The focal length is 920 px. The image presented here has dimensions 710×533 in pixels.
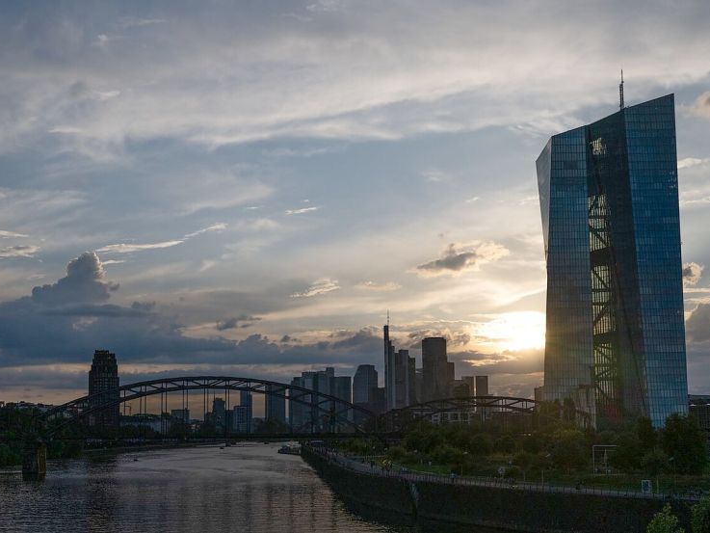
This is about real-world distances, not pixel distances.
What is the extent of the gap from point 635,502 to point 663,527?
2836 cm

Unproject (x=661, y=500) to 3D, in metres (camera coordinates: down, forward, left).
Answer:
(15.65, 62.65, -20.45)

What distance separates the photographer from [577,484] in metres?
73.7

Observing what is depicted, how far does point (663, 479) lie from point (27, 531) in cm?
5433

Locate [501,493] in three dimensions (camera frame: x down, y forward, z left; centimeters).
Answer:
(1887, 7759, -1218)

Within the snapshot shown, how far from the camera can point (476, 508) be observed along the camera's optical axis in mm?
79897

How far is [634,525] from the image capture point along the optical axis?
63.1m

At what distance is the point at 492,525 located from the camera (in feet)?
253

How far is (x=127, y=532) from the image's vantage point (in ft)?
257

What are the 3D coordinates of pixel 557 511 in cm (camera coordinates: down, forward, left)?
(1846, 7039, -1523)

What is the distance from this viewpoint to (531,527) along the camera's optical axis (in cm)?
7214

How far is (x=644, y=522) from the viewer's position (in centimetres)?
6251

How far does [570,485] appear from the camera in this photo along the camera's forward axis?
79832 mm

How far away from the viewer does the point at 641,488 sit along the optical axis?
73.0 metres

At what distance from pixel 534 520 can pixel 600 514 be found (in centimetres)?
713

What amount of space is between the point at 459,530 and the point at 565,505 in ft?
37.0
